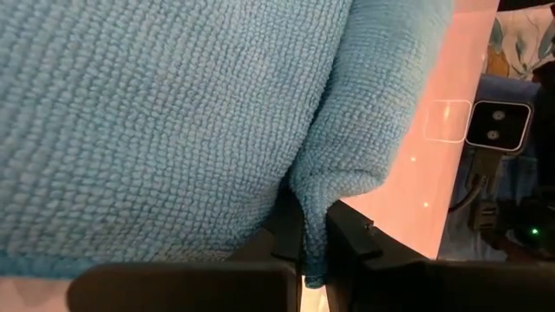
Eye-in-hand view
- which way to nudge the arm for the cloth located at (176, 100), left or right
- Left
